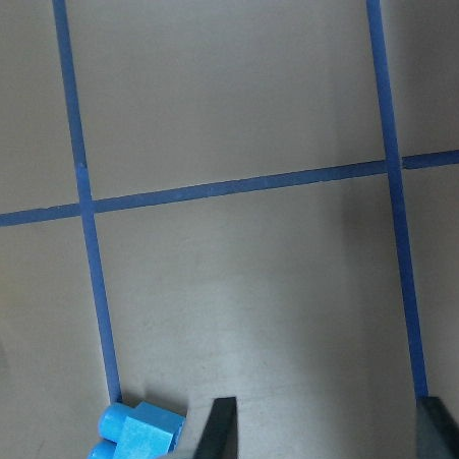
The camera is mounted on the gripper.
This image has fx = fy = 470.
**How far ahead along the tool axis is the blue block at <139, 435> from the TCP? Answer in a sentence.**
To be level with the blue block at <139, 435>, the gripper must still advance 17.1 centimeters.

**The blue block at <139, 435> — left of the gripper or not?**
Yes

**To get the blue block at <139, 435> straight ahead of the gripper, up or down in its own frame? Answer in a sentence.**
In gripper coordinates, pointing straight at the blue block at <139, 435> requires the gripper to move down.

